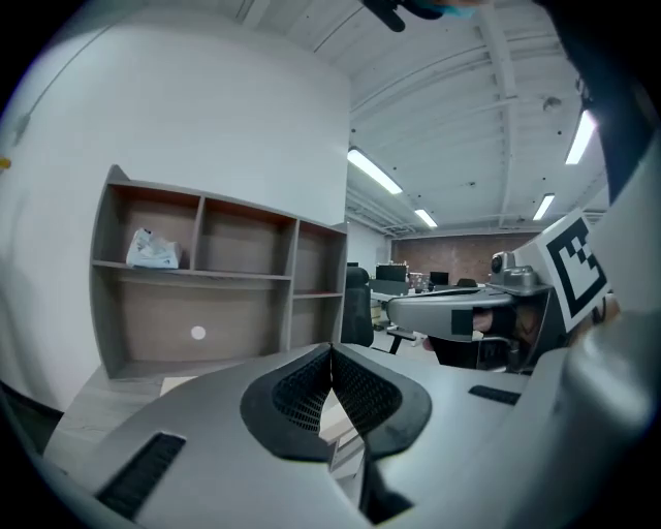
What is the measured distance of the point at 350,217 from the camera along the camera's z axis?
12.602 feet

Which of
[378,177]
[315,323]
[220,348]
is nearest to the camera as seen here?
[220,348]

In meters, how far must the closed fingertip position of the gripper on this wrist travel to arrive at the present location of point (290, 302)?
0.449

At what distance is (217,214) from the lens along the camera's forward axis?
0.473 metres

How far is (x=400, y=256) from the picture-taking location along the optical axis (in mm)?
4717

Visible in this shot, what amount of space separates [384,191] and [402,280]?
1.849 m

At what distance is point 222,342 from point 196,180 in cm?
60.5

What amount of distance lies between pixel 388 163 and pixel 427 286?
2046 mm

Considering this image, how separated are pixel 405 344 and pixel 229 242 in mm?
2635

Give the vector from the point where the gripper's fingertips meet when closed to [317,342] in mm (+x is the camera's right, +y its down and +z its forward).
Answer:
(-69, 348, 648)

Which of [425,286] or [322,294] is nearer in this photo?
[322,294]

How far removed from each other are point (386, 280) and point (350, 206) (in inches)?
81.84

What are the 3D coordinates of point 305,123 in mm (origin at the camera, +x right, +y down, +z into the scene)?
(-131, -770, 669)

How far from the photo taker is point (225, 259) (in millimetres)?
502

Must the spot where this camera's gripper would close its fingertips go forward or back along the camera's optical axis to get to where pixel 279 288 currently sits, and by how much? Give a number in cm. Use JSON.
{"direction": "forward", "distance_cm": 49.4}

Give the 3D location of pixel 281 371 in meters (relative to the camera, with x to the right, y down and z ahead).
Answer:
(-0.025, 0.055, 0.070)

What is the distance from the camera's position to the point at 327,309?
747 millimetres

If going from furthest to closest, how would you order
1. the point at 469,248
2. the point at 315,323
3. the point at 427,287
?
the point at 469,248 → the point at 427,287 → the point at 315,323

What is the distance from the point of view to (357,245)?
13.437 feet

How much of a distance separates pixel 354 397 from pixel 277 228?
636mm

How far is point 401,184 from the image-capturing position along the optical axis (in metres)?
2.629

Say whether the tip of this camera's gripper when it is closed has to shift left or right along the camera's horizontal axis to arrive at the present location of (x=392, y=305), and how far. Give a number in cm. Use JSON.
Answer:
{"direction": "right", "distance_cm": 5.0}

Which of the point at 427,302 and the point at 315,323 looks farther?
the point at 315,323

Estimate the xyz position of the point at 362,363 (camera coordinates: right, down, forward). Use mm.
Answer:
(18, 54, 76)

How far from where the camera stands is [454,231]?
356.1 centimetres

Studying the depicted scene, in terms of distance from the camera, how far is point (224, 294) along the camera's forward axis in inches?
19.64

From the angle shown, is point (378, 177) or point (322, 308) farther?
point (378, 177)
